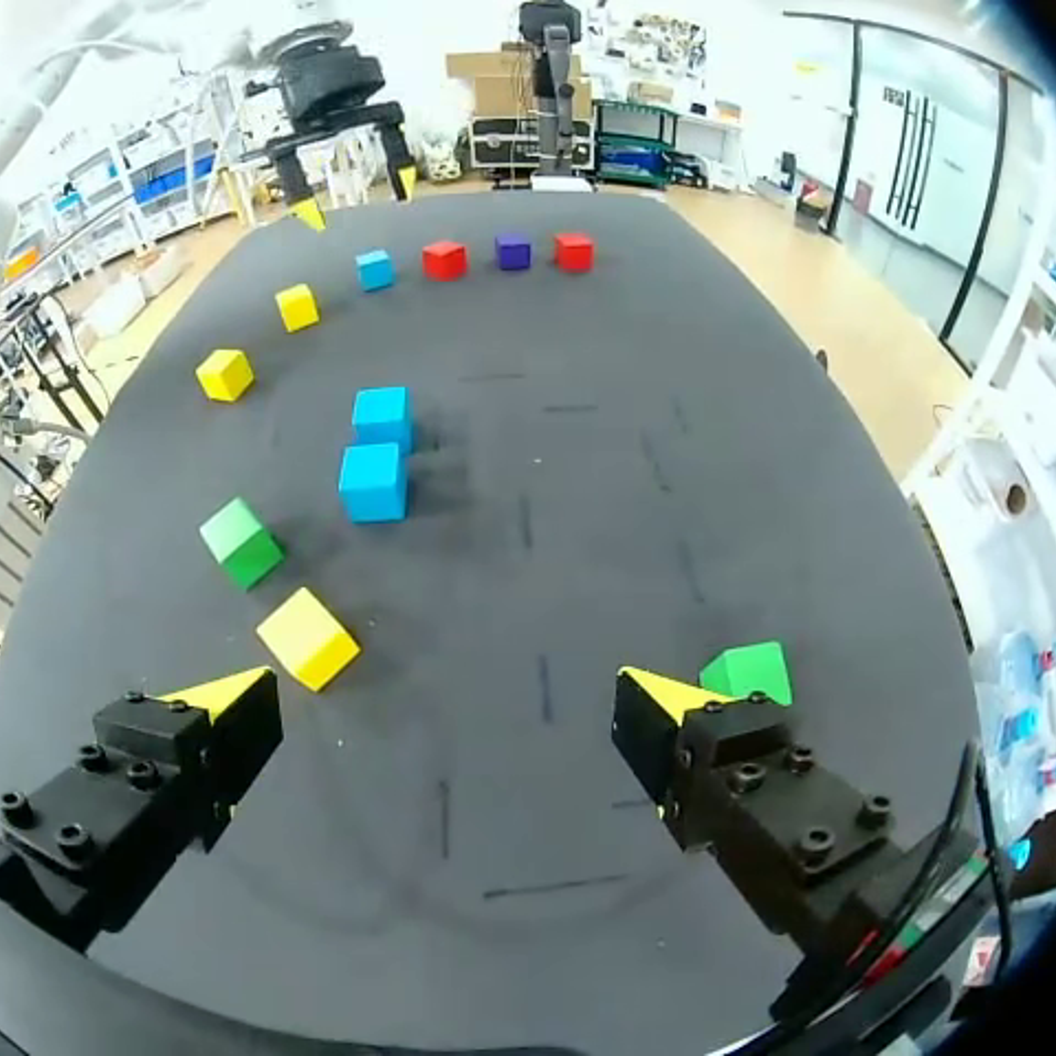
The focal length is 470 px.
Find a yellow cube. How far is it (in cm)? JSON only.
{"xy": [304, 636], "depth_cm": 18.3}
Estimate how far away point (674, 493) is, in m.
0.249
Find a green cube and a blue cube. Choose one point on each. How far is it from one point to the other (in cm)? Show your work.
Green cube: pixel (236, 537), depth ≈ 21.5 cm
Blue cube: pixel (372, 485), depth ≈ 22.9 cm
Offset in the image plane ≈ 7.4 cm
Depth offset = 22.9 - 21.5 = 1.4 cm
Distance = √(offset in the image plane² + depth offset²) = √(7.4² + 1.4²) = 7.5 cm
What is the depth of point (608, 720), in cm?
18.2
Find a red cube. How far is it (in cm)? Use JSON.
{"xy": [445, 258], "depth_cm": 39.5}
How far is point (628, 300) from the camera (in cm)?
37.7
